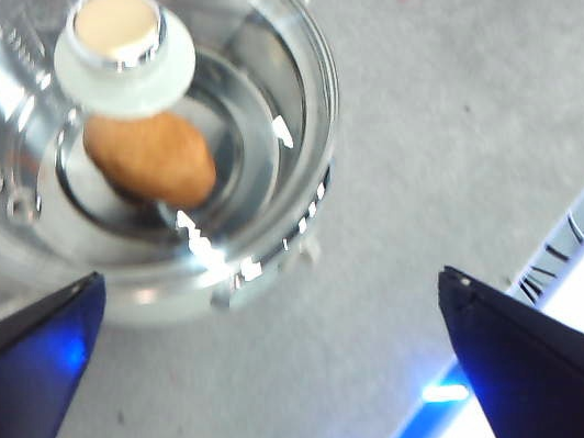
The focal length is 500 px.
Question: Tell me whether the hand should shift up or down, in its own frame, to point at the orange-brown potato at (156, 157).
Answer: Down

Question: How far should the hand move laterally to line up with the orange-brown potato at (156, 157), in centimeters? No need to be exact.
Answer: 7 centimeters to the left

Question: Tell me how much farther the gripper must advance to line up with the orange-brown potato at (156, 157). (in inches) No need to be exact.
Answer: Roughly 7 inches

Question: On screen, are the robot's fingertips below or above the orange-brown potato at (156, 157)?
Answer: Below

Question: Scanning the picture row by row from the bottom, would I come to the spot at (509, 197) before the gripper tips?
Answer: No

